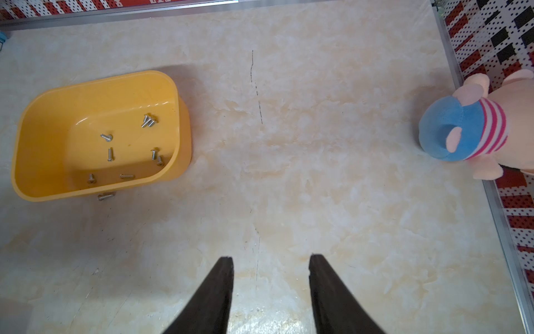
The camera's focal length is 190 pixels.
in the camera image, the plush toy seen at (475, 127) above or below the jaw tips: above
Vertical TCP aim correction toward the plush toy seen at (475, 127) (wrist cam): up
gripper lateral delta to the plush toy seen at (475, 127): right: 10.4 in
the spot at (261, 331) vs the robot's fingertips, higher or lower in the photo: lower
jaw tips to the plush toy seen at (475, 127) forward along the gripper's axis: 6.9 in
